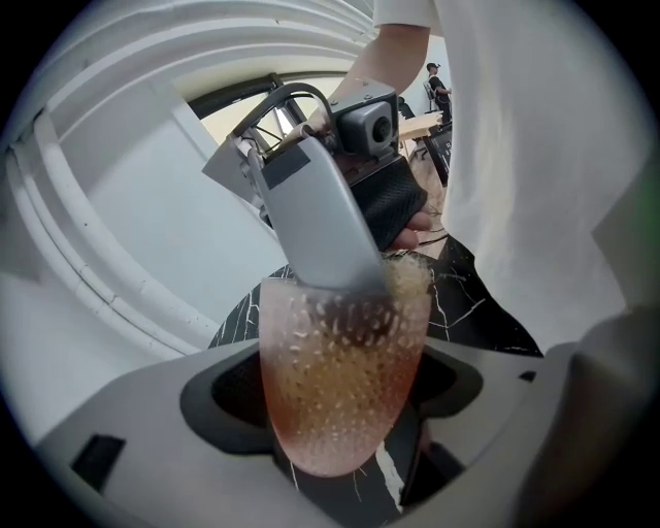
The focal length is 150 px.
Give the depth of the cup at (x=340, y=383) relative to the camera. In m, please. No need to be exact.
0.07 metres.
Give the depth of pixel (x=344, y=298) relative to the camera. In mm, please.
64 millimetres.
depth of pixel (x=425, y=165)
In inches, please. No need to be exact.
86 inches.
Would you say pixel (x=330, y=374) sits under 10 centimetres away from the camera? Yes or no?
Yes.
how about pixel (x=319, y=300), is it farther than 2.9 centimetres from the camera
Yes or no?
Yes.
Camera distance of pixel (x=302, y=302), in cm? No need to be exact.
7 centimetres.
